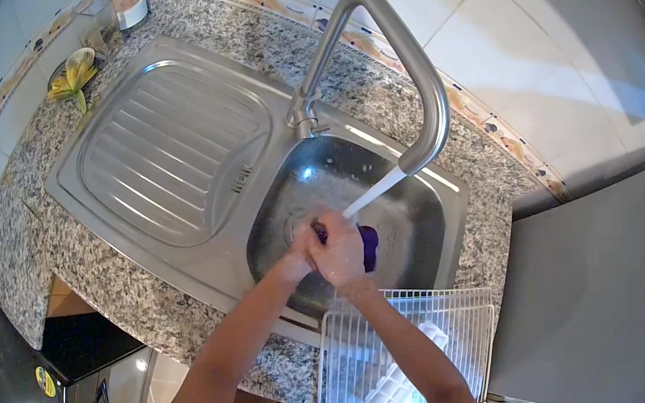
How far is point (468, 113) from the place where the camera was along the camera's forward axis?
1.567 ft

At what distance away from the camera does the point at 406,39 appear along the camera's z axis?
196 millimetres

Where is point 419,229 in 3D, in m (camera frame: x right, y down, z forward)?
(0.222, 0.066, 0.593)

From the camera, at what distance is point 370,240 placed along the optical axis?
52.9 cm

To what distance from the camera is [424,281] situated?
22.06 inches

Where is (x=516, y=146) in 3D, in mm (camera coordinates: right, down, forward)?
(433, -125, 486)

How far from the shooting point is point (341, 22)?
0.277m

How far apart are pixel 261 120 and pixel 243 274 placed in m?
0.290

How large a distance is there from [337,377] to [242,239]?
0.278 meters

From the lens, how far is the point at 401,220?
0.614 m

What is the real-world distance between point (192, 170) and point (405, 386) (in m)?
0.539

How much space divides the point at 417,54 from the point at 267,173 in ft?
1.121

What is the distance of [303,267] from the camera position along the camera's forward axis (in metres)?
0.410

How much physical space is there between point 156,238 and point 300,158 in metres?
0.303

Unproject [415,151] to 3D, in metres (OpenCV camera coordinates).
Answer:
(0.082, -0.045, 0.226)

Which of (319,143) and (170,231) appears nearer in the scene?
(170,231)

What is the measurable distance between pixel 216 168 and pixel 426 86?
1.260 ft

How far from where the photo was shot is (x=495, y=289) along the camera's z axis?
0.525 m

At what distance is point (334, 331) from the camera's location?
1.318ft

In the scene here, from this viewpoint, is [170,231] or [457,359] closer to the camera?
[170,231]
